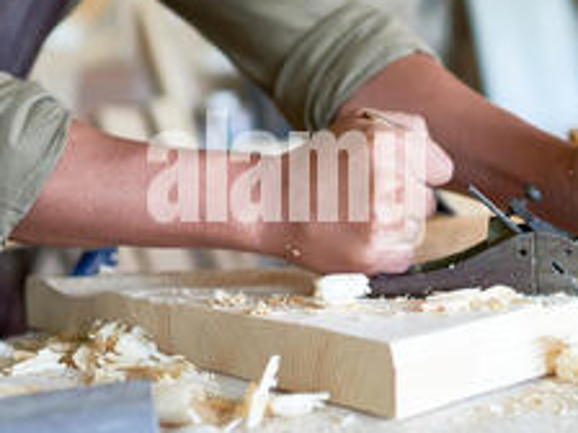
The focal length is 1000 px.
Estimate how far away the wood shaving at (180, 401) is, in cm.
76.9
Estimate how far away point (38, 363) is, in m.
0.93
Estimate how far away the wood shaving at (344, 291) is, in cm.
93.7
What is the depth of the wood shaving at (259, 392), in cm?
78.9
